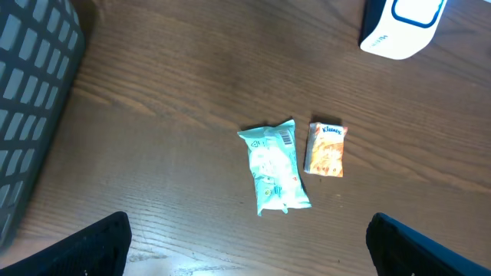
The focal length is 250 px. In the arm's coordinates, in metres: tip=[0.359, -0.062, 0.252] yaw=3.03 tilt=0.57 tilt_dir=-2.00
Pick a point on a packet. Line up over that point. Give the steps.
Packet: pixel (326, 134)
Going straight down, the gripper lands at: (209, 177)
Error right in the picture ≈ 0.158 m
Error up in the picture ≈ 0.061 m
Picture right, in the arm's axes = (cos(yaw), sin(yaw)) = (cos(3.03), sin(3.03)) = (-0.994, 0.111)
Picture up, in the arm's axes = (-sin(yaw), cos(yaw)) = (-0.111, -0.994)
Move = error right · picture right + error up · picture up = 0.158 · (-0.994, 0.111) + 0.061 · (-0.111, -0.994) = (-0.164, -0.043) m
New position = tip + move = (0.359, -0.062) + (-0.164, -0.043) = (0.195, -0.105) m
Distance to move = √((-0.164)² + (-0.043)²) = 0.170 m
Lined up before moving (within 0.02 m)? 0.170 ≥ 0.02, so no
